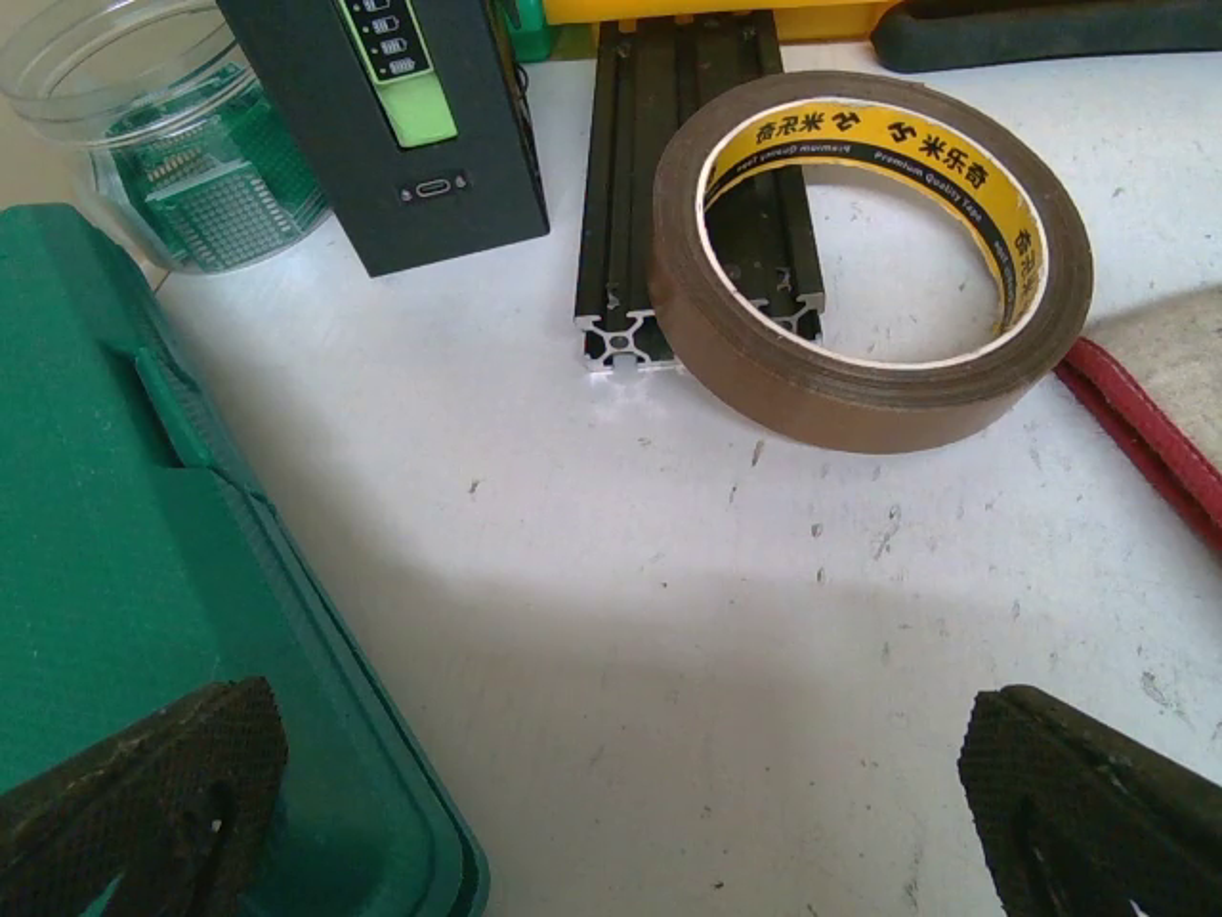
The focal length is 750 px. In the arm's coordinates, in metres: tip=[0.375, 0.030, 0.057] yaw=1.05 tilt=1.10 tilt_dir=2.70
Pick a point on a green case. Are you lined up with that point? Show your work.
Green case: pixel (115, 574)
Spot straight below the gripper: (672, 813)
Offset right in the image ≈ -0.087 m
Offset up in the image ≈ 0.030 m
Image right, in the arm's axes = (cos(yaw), sin(yaw)) = (cos(1.05), sin(1.05)) = (0.498, 0.867)
Image up, in the arm's axes = (-sin(yaw), cos(yaw)) = (-0.867, 0.498)
Move = offset right × image right + offset up × image up = -0.087 × (0.498, 0.867) + 0.030 × (-0.867, 0.498) = (-0.069, -0.060) m
Target = tip + move = (0.375, 0.030) + (-0.069, -0.060) = (0.306, -0.030) m
Length of the move = √((-0.069)² + (-0.060)²) = 0.091 m
Lined up (within 0.02 m)? 0.091 ≥ 0.02, so no
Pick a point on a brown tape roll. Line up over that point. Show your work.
Brown tape roll: pixel (860, 392)
Spot straight below the gripper: (672, 813)
Offset right in the image ≈ 0.043 m
Offset up in the image ≈ 0.070 m
Image right, in the arm's axes = (cos(yaw), sin(yaw)) = (cos(1.05), sin(1.05)) = (0.498, 0.867)
Image up, in the arm's axes = (-sin(yaw), cos(yaw)) = (-0.867, 0.498)
Move = offset right × image right + offset up × image up = 0.043 × (0.498, 0.867) + 0.070 × (-0.867, 0.498) = (-0.039, 0.072) m
Target = tip + move = (0.375, 0.030) + (-0.039, 0.072) = (0.336, 0.102) m
Length of the move = √((-0.039)² + 0.072²) = 0.082 m
Lined up already (within 0.02 m)? 0.082 ≥ 0.02, so no
